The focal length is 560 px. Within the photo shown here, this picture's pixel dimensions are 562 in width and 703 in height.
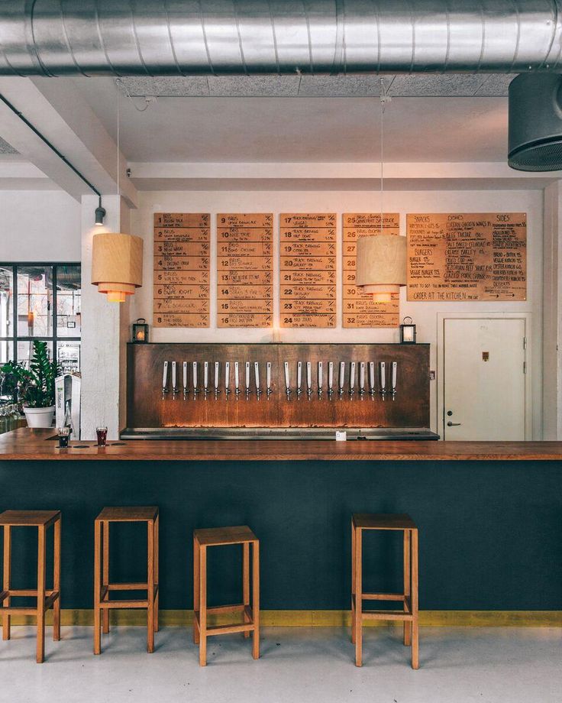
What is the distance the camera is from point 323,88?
11.7ft

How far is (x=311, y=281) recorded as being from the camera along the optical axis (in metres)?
5.42

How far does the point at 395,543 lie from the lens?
3197 millimetres

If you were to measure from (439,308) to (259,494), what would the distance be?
9.97 ft

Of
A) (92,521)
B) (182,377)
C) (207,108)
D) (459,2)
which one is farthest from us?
(182,377)

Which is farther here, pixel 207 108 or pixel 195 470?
pixel 207 108

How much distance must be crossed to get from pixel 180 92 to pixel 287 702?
351cm

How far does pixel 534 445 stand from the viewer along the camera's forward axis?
11.0ft

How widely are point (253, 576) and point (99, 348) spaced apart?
8.96 feet

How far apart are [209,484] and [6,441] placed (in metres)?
1.43

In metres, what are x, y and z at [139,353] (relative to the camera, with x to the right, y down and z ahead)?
(-1.33, 0.02, 5.24)

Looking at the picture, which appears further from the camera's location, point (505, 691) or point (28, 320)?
point (28, 320)

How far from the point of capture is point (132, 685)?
2602mm

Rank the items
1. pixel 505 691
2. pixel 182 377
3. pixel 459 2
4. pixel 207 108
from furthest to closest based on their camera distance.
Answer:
pixel 182 377
pixel 207 108
pixel 505 691
pixel 459 2

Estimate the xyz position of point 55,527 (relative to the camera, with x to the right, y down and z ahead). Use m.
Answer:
(-1.24, 0.96, 3.05)

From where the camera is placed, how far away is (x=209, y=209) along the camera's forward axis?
17.8ft

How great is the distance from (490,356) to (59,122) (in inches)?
166

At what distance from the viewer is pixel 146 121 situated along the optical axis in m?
4.12

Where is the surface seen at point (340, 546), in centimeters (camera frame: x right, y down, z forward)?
(35, 112, 321)

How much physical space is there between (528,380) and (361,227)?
7.23 ft

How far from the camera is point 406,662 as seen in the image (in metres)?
2.82

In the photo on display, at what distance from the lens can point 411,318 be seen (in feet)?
17.8
